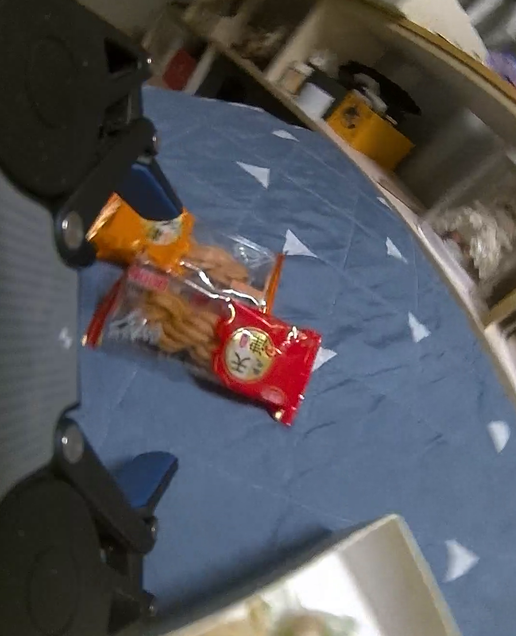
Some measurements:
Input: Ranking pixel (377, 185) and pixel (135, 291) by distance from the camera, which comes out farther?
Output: pixel (377, 185)
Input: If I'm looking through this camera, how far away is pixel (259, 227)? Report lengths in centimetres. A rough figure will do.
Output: about 30 centimeters
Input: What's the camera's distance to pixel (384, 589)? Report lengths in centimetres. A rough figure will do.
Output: about 15 centimeters
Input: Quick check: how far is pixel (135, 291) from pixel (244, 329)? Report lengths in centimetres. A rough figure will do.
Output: about 6 centimeters
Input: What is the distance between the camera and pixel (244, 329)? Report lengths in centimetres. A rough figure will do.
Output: about 19 centimeters
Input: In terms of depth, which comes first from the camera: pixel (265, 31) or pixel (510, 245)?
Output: pixel (510, 245)
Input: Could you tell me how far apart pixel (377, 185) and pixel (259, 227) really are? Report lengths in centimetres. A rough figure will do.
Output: about 34 centimeters
